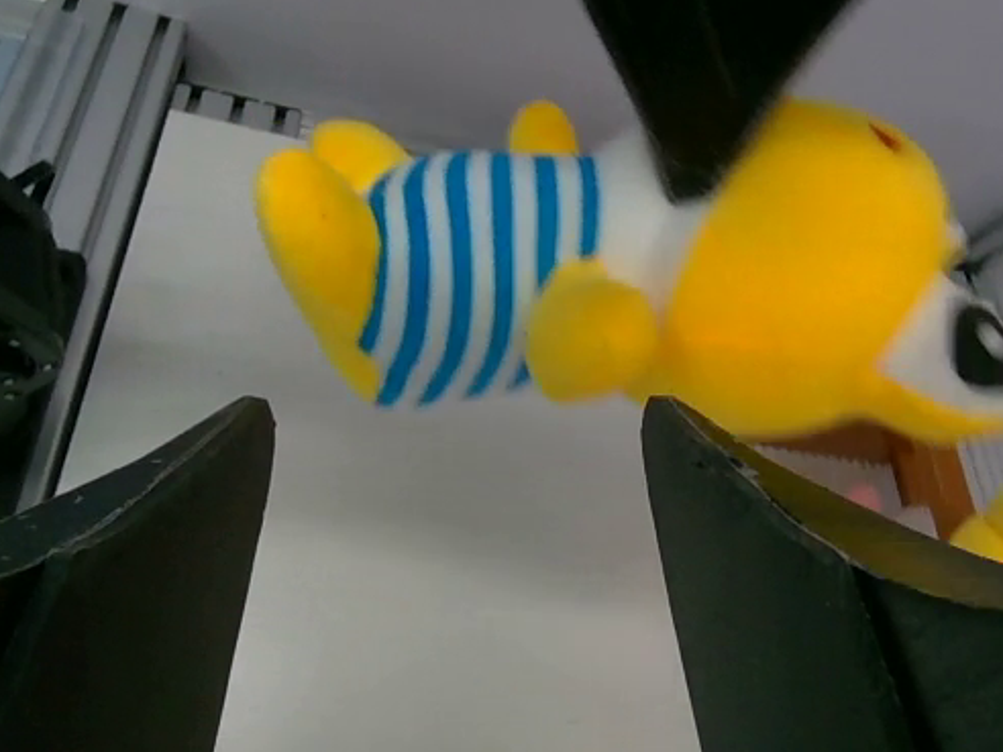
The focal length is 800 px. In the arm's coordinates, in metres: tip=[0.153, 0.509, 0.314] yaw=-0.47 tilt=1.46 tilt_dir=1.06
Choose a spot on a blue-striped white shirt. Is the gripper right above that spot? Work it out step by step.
Blue-striped white shirt: pixel (480, 227)
Going straight down, the gripper lands at: (256, 669)
Offset right in the picture ~ 0.015 m
Offset up in the picture ~ 0.070 m
Picture right, in the arm's axes = (cos(yaw), sin(yaw)) = (cos(-0.47), sin(-0.47)) = (0.892, -0.453)
Picture up, in the arm's axes = (-sin(yaw), cos(yaw)) = (0.453, 0.892)
Move = offset right * picture right + offset up * picture up = 0.015 * (0.892, -0.453) + 0.070 * (0.453, 0.892) = (0.045, 0.056) m
New position = tip + move = (0.153, 0.509) + (0.045, 0.056) = (0.198, 0.565) m
Distance to move = sqrt(0.045**2 + 0.056**2) = 0.072 m
Lined up (within 0.02 m)? 0.072 >= 0.02, so no
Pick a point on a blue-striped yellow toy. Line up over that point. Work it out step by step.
Blue-striped yellow toy: pixel (787, 302)
Going straight down, the gripper lands at: (256, 669)
Offset right in the picture ~ 0.083 m
Offset up in the picture ~ 0.042 m
Picture right, in the arm's axes = (cos(yaw), sin(yaw)) = (cos(-0.47), sin(-0.47)) = (0.892, -0.453)
Picture up, in the arm's axes = (-sin(yaw), cos(yaw)) = (0.453, 0.892)
Move = offset right * picture right + offset up * picture up = 0.083 * (0.892, -0.453) + 0.042 * (0.453, 0.892) = (0.093, 0.000) m
New position = tip + move = (0.153, 0.509) + (0.093, 0.000) = (0.246, 0.509) m
Distance to move = sqrt(0.093**2 + 0.000**2) = 0.093 m
Lined up to begin with (within 0.02 m)? 0.093 >= 0.02, so no
